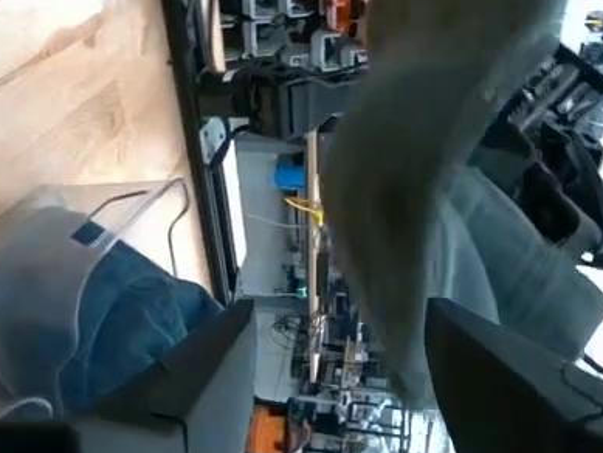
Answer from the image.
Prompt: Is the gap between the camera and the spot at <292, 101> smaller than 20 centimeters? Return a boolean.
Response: False

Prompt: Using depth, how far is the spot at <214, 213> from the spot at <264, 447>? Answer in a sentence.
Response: As the crow flies, the spot at <214, 213> to the spot at <264, 447> is 410.4 centimeters.

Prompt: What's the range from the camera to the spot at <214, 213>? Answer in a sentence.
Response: Judging by eye, the spot at <214, 213> is 73.1 centimeters from the camera.

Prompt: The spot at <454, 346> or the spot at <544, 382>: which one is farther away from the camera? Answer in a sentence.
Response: When the spot at <454, 346> and the spot at <544, 382> are compared by camera distance, the farther is the spot at <454, 346>.

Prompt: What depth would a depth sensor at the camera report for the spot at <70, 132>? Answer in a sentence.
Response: From where the picture was taken, the spot at <70, 132> is about 40.1 centimeters away.

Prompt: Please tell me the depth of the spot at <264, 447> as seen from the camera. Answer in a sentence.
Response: Judging by eye, the spot at <264, 447> is 433.6 centimeters from the camera.

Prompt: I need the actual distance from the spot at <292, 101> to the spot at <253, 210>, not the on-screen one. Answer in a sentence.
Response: The actual distance between the spot at <292, 101> and the spot at <253, 210> is close to 350.5 centimeters.

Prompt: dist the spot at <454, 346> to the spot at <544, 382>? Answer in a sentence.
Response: The 3D distance between the spot at <454, 346> and the spot at <544, 382> comes to 2.1 centimeters.

